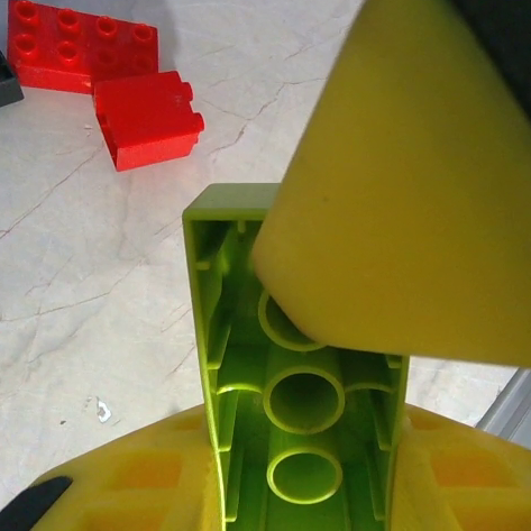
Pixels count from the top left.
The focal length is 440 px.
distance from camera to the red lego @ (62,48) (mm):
196
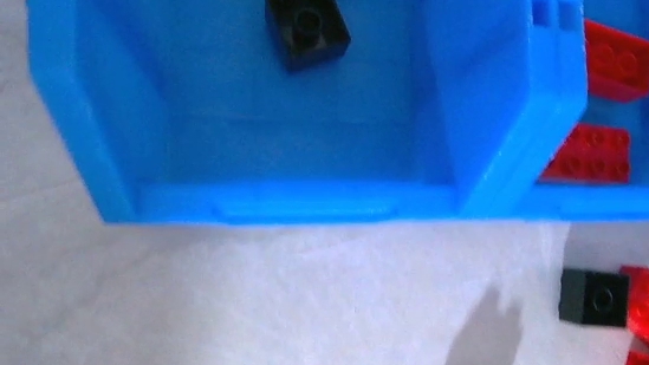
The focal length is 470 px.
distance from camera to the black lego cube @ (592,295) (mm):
256
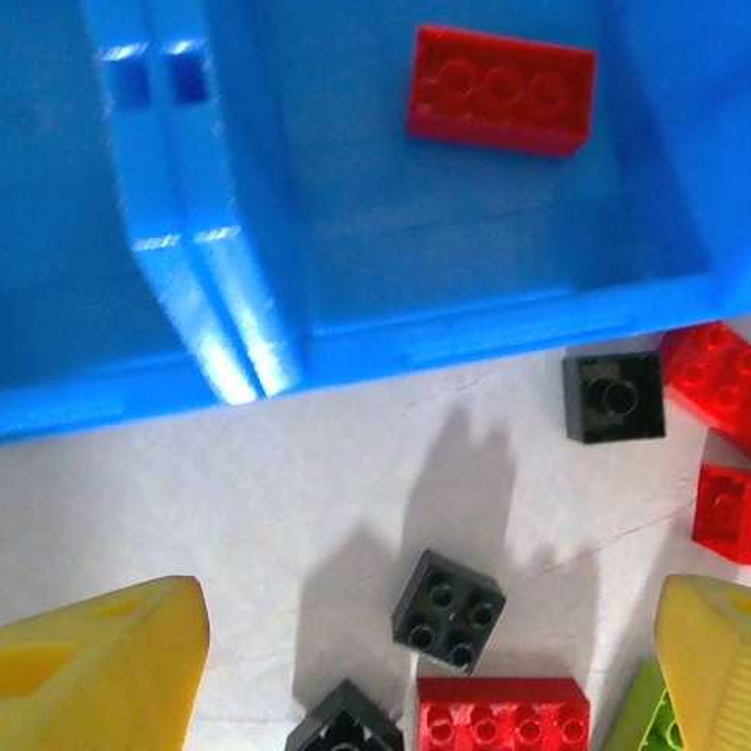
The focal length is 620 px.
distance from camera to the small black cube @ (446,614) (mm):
219
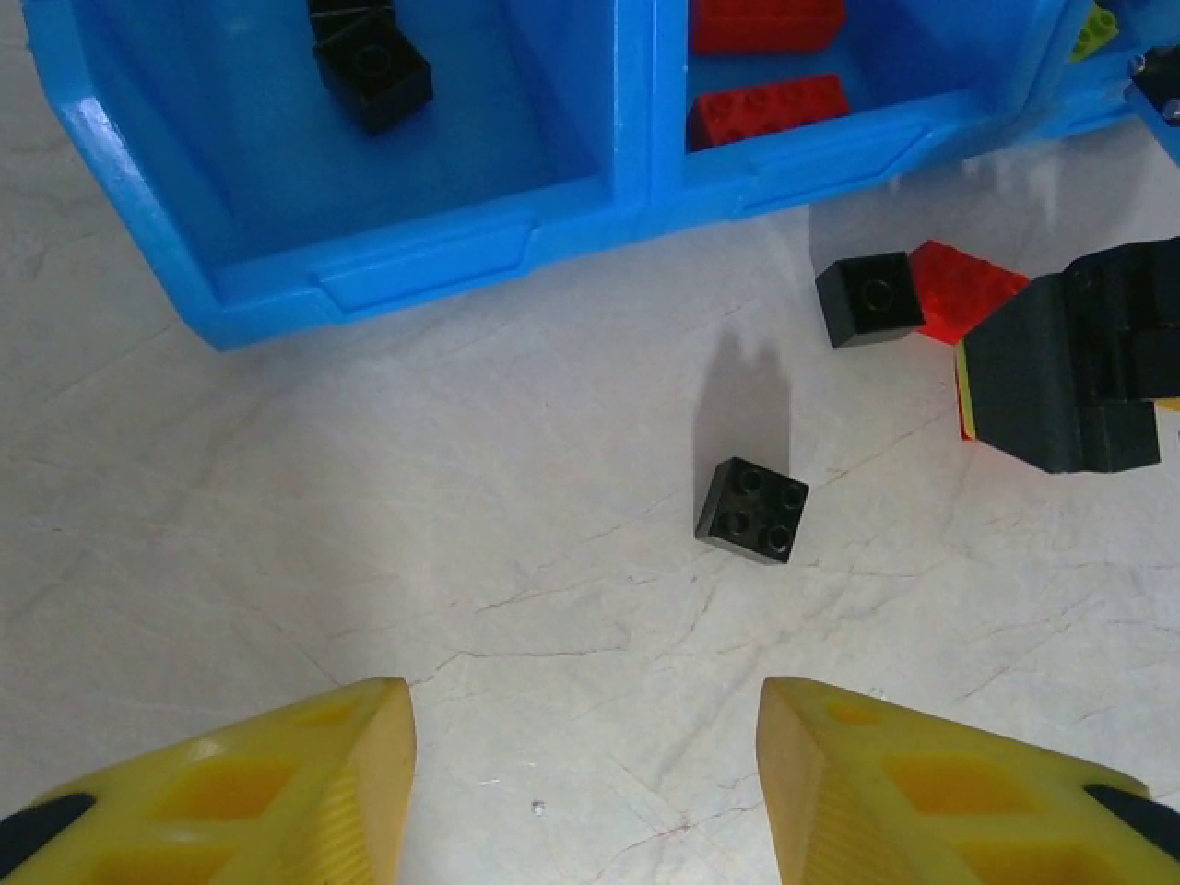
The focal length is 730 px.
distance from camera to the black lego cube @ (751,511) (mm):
265
